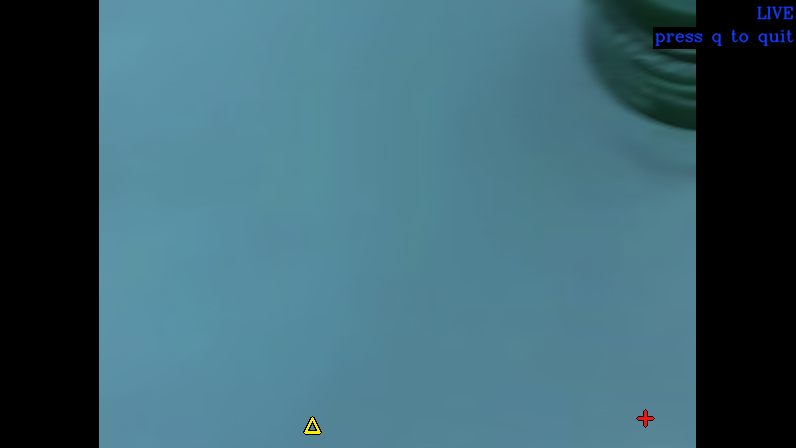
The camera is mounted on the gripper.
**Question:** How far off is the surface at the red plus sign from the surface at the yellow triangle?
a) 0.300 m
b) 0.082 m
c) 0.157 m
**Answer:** b) 0.082 m

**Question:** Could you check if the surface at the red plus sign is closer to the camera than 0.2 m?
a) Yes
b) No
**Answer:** b) No

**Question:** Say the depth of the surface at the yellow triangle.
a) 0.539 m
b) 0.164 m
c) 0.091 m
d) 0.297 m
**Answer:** d) 0.297 m

